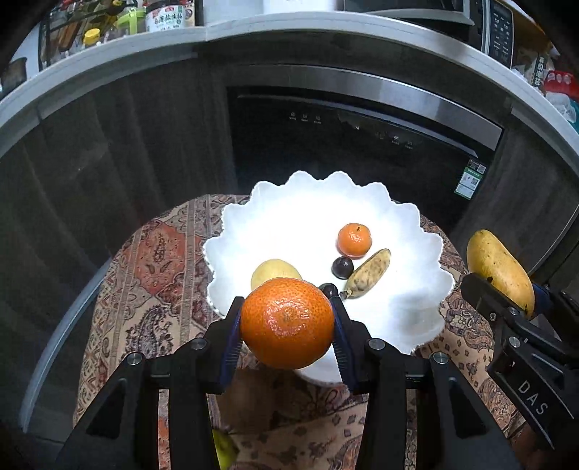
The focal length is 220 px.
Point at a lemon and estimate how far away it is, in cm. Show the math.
Position in the image: (272, 268)
Opposite edges: (251, 277), (294, 267)
Apparent size = √((294 - 251)² + (277 - 267)²) = 44 px
Real size ≈ 4.5 cm
Distance = focal length · real size / apparent size = 220 · 4.5 / 44 = 22.5 cm
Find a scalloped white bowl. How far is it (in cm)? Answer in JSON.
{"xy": [292, 222], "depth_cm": 31.7}
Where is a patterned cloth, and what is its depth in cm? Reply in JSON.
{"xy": [282, 421], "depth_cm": 17.1}
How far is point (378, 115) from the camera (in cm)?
34.0
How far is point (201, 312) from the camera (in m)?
0.249
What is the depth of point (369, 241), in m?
0.280
